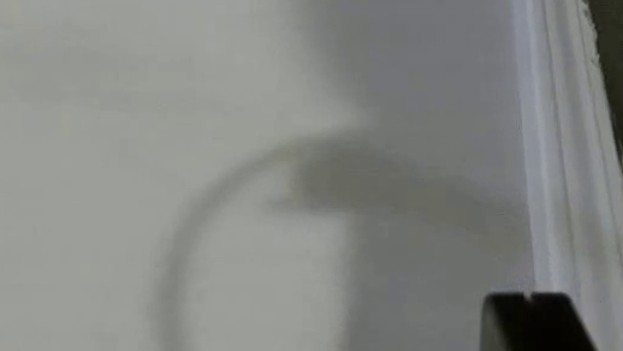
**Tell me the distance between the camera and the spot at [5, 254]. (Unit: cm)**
32.0 cm.

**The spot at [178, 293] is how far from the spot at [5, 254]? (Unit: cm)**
6.1 cm.

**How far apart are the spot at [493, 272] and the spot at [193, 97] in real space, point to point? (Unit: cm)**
15.4 cm.

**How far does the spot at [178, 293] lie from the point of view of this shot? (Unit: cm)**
32.8 cm.

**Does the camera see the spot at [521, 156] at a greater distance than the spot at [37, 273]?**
Yes.

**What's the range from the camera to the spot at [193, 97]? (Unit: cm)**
40.5 cm.

